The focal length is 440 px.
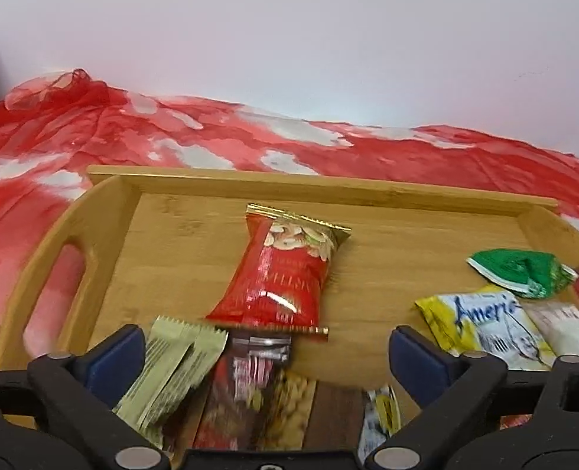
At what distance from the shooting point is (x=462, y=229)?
1.027 feet

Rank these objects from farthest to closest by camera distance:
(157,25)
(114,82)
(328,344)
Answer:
1. (114,82)
2. (157,25)
3. (328,344)

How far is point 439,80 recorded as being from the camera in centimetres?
47.5

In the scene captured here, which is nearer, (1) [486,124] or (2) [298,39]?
(2) [298,39]

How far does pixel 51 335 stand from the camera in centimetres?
21.2

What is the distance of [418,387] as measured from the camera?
0.117 meters

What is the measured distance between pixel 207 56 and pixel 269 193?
9.54 inches

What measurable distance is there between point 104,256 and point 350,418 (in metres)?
0.170

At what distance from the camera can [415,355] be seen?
4.72 inches

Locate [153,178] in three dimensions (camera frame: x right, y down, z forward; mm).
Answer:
(-97, -40, 304)

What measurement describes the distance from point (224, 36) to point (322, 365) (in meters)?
0.380

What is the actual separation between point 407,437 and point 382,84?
1.556 feet

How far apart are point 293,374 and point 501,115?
453mm

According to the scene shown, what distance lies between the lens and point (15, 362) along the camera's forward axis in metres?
0.168

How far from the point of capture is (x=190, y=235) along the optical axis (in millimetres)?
283

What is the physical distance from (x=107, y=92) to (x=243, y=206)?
0.950 feet

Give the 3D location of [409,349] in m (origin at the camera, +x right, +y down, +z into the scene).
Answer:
(0.036, 0.034, 0.124)

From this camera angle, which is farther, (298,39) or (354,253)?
(298,39)

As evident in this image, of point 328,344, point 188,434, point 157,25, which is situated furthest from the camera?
point 157,25

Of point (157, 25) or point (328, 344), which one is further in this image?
point (157, 25)

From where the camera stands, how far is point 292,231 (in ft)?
0.780

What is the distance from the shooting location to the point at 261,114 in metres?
0.471

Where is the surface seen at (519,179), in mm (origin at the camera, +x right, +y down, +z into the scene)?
(244, -57, 420)
